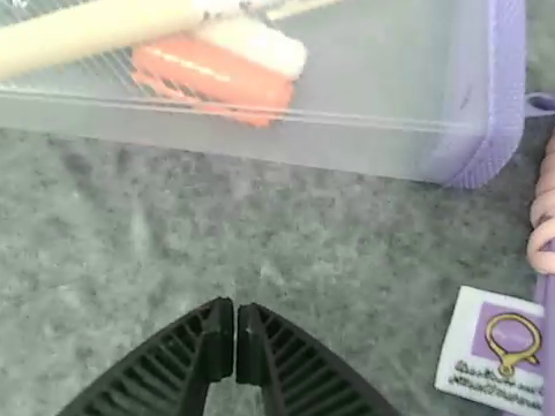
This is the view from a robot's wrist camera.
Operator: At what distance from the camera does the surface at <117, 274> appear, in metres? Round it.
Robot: The depth is 0.13 metres.
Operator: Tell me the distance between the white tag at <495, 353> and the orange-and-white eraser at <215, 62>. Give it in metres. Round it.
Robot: ~0.10 metres
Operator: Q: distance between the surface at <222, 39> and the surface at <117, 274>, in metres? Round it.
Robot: Roughly 0.06 metres.
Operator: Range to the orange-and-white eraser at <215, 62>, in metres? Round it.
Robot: 0.13 metres from the camera.
